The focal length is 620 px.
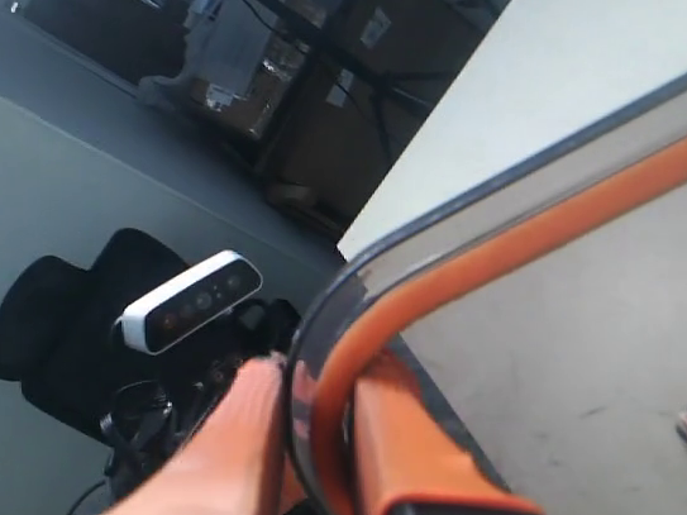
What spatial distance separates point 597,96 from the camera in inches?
25.18

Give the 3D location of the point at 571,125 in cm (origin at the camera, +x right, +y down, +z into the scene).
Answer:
(23.4, -13.6, 64.9)

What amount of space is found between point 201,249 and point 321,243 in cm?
51.5

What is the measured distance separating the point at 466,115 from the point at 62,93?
1335 mm

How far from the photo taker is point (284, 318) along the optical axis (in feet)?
3.893

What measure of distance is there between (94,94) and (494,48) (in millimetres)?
1501

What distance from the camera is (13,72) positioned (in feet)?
5.248

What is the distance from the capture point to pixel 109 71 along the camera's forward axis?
2389 mm

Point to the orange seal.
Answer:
(576,204)

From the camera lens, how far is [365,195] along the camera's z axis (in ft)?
6.144

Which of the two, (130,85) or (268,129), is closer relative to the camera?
(268,129)

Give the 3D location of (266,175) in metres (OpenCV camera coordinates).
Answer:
(-0.253, -0.269, 2.021)

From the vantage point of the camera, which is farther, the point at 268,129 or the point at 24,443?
the point at 268,129

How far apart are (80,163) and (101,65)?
1.168m

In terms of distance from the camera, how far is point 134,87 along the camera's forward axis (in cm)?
239.4

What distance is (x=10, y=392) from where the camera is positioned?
1536 mm

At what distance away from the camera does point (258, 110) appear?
193.3cm

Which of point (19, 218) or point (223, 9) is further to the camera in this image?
point (223, 9)
